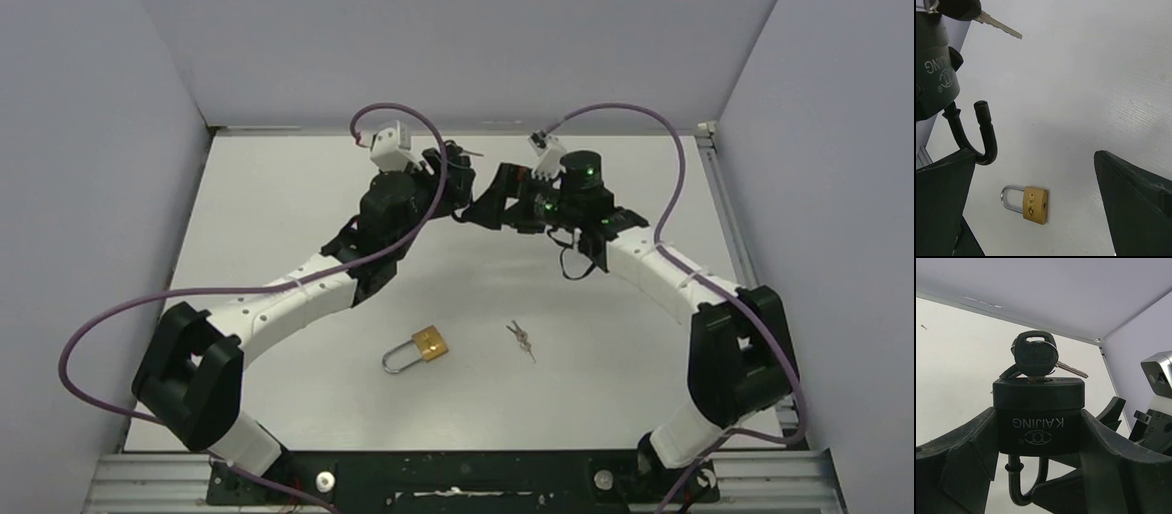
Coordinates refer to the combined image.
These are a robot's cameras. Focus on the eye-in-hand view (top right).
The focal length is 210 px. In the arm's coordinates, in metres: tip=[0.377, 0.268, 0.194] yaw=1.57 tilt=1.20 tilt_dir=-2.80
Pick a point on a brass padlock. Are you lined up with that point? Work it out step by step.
Brass padlock: pixel (1035, 204)
Going straight down, the gripper lands at: (1123, 160)
Gap right in the image ≈ -0.147 m
Gap up in the image ≈ -0.070 m
Image right, in the arm's axes = (cos(yaw), sin(yaw)) = (cos(1.57), sin(1.57)) = (0.001, 1.000)
Image up, in the arm's axes = (-sin(yaw), cos(yaw)) = (-1.000, 0.001)
Move = gap right * image right + gap up * image up = -0.147 * (0.001, 1.000) + (-0.070) * (-1.000, 0.001) = (0.070, -0.147) m
Goal = tip + move = (0.377, 0.268) + (0.070, -0.147) = (0.447, 0.121) m
Length of the move = sqrt(0.070^2 + (-0.147)^2) = 0.163 m
Lined up (within 0.02 m)? 0.163 >= 0.02, so no
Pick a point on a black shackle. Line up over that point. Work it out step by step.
Black shackle: pixel (975, 141)
Going straight down, the gripper lands at: (1123, 160)
Gap right in the image ≈ -0.361 m
Gap up in the image ≈ 0.056 m
Image right, in the arm's axes = (cos(yaw), sin(yaw)) = (cos(1.57), sin(1.57)) = (0.001, 1.000)
Image up, in the arm's axes = (-sin(yaw), cos(yaw)) = (-1.000, 0.001)
Move = gap right * image right + gap up * image up = -0.361 * (0.001, 1.000) + 0.056 * (-1.000, 0.001) = (-0.056, -0.361) m
Goal = tip + move = (0.377, 0.268) + (-0.056, -0.361) = (0.321, -0.093) m
Length of the move = sqrt((-0.056)^2 + (-0.361)^2) = 0.365 m
Lined up before moving (within 0.02 m)? 0.365 >= 0.02, so no
